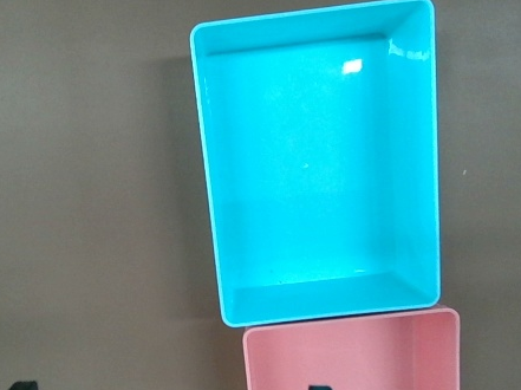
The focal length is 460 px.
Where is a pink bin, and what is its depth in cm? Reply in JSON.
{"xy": [389, 365], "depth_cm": 60.8}
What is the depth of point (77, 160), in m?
0.58
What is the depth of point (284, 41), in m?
0.54
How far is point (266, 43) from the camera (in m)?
0.53
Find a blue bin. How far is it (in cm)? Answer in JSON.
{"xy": [316, 99], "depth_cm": 56.2}
